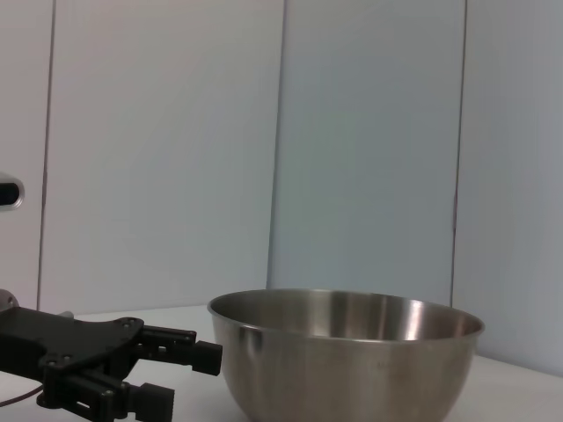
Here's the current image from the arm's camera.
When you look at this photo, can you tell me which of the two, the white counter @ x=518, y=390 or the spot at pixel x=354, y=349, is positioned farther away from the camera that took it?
the white counter @ x=518, y=390
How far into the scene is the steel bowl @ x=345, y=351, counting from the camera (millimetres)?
327 millimetres
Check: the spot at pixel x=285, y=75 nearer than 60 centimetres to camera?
no
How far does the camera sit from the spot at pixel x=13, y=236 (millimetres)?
741 millimetres
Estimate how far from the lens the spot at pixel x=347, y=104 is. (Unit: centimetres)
87.3 centimetres
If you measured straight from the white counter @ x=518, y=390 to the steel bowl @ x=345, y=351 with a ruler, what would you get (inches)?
12.6 inches
